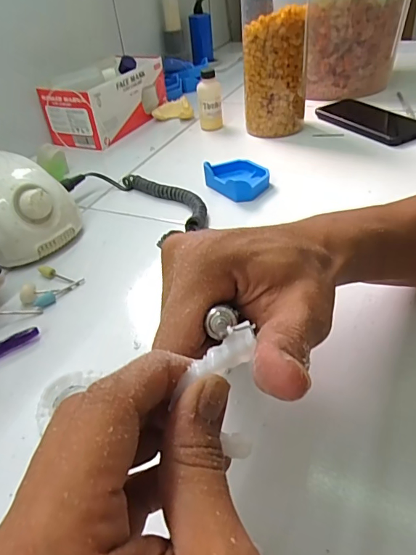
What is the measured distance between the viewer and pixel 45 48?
0.87m

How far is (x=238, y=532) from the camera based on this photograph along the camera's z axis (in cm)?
12.9

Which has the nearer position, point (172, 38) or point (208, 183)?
point (208, 183)

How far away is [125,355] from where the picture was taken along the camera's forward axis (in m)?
0.32

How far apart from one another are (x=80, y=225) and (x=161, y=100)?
394 millimetres

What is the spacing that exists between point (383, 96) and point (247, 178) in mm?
366

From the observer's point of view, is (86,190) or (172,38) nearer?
(86,190)

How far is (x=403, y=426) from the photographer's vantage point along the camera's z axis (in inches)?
10.34

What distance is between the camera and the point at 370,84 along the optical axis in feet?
2.38

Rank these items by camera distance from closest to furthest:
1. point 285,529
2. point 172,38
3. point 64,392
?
point 285,529
point 64,392
point 172,38

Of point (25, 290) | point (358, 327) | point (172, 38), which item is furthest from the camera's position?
point (172, 38)

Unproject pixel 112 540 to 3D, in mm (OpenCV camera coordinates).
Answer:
(-26, 73, 116)

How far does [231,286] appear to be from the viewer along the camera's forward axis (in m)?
0.20

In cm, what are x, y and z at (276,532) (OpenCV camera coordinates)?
(3.5, 13.1, 21.6)

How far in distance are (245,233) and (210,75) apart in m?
0.50

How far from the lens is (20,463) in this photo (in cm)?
26.1

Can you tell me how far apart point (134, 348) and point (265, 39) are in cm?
44.4

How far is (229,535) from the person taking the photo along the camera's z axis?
12.7 centimetres

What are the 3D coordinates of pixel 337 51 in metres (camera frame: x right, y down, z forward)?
(0.209, -0.366, 0.687)

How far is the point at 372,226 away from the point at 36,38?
2.846 ft

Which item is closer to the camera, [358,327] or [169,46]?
[358,327]

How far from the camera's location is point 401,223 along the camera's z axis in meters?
0.26

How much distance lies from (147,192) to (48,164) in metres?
0.17
